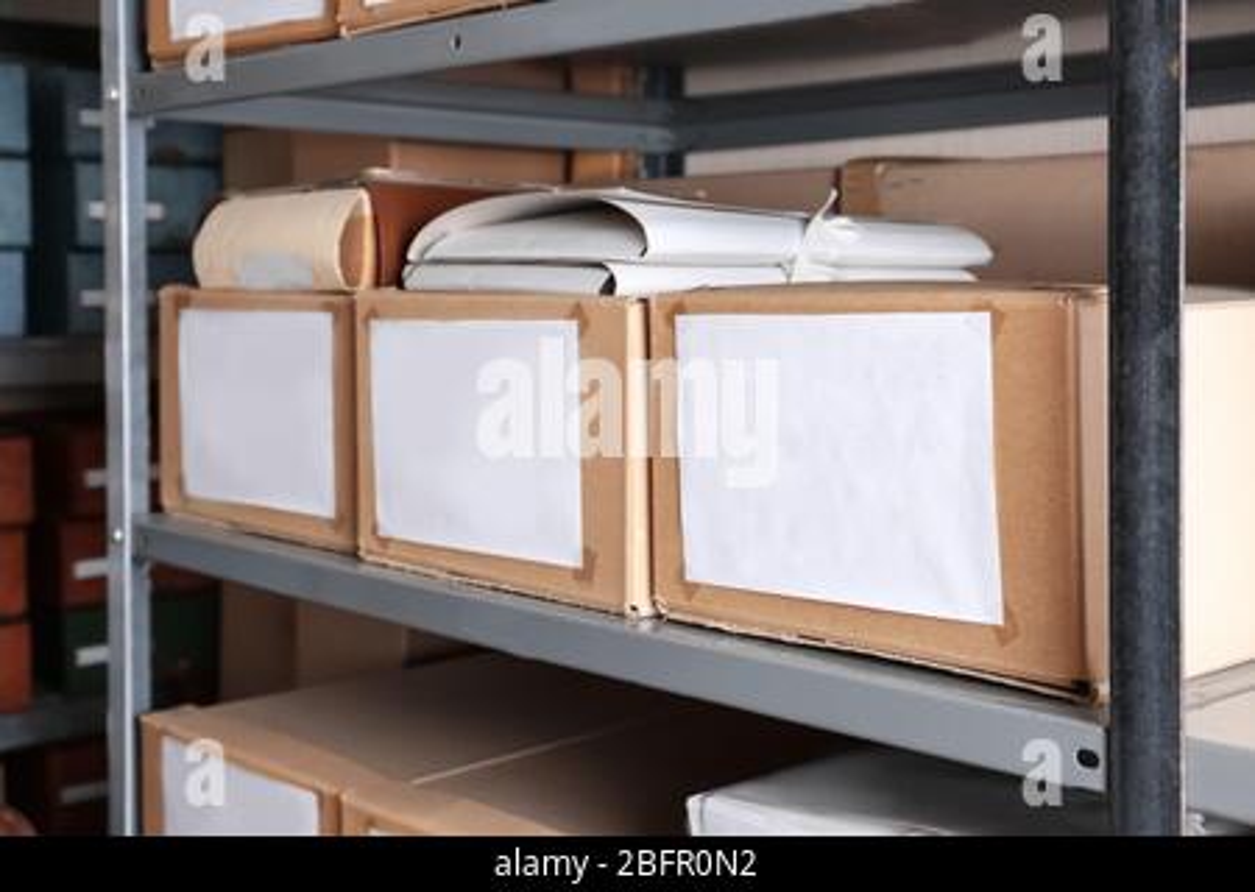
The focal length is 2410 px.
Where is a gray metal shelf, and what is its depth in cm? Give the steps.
Pixel: (665, 650)
Edges: (138, 533), (1100, 751)
Size in the image = √((1100 − 138)² + (751 − 533)²) = 986 px
Real size ≈ 76.6 cm
Distance = focal length × real size / size in the image = 2410 × 76.6 / 986 = 187.2 cm
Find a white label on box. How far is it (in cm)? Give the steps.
Pixel: (843, 461)
Edges: (681, 380), (997, 536)
Size in the image = √((997 − 681)² + (536 − 380)²) = 352 px
Real size ≈ 26.0 cm
Distance = focal length × real size / size in the image = 2410 × 26.0 / 352 = 178.0 cm
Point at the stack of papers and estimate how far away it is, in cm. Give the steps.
Pixel: (673, 246)
Edges: (411, 246), (991, 252)
Size in the image = √((991 − 411)² + (252 − 246)²) = 580 px
Real size ≈ 49.8 cm
Distance = focal length × real size / size in the image = 2410 × 49.8 / 580 = 206.9 cm
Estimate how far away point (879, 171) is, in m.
2.42
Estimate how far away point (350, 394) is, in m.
2.21
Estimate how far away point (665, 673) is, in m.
1.90
